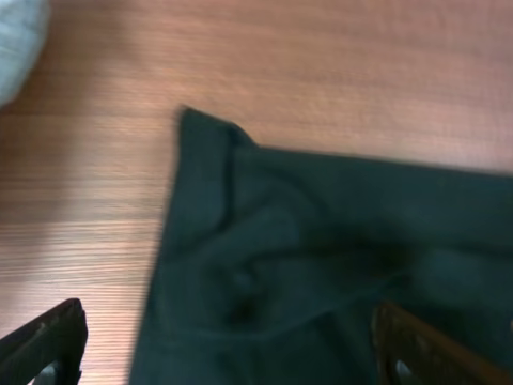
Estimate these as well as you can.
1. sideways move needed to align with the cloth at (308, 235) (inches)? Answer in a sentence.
I need to move sideways to line up with the cloth at (308, 235), and the move is 2.2 in right.
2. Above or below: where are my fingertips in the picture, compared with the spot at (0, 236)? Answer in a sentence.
The fingertips appear below the spot at (0, 236) in the picture.
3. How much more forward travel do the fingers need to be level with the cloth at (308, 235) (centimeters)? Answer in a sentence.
Moving straight along its axis, the tool tip reaches the level of the cloth at (308, 235) after 13.7 cm.
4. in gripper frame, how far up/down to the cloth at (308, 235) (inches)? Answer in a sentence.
The up/down move of the end effector in its own frame that lines it up with the cloth at (308, 235) is 2.5 in down.
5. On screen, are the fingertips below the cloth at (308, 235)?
Yes.
